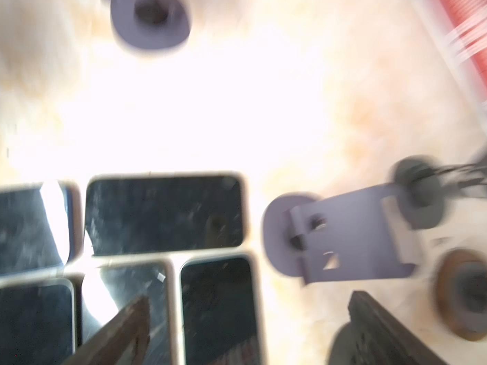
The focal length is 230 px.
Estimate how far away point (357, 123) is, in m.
0.291
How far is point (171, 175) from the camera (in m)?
0.241
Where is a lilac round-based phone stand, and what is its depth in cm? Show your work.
Position in the image: (148, 12)
Edges: (111, 15), (187, 15)
Size in the image = 187 − 111 = 76 px
Real size ≈ 8.4 cm
Depth = focal length × real size ÷ size in the image = 230 × 8.4 ÷ 76 = 25.4 cm
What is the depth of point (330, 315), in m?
0.247
